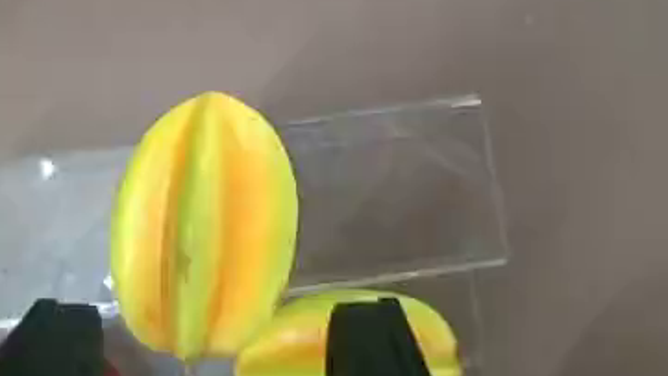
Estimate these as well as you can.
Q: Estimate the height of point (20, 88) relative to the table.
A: It's 0 millimetres up.
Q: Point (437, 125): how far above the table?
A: Its height is 148 millimetres.
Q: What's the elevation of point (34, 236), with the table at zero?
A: Its height is 150 millimetres.
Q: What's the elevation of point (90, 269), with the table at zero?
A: It's 151 millimetres up.
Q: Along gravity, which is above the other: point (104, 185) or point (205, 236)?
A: Point (205, 236) is higher.
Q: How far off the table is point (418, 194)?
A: It's 149 millimetres up.
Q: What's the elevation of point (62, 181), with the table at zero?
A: It's 150 millimetres up.
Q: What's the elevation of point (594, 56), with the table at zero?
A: Its height is 0 millimetres.
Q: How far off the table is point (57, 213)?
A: It's 151 millimetres up.
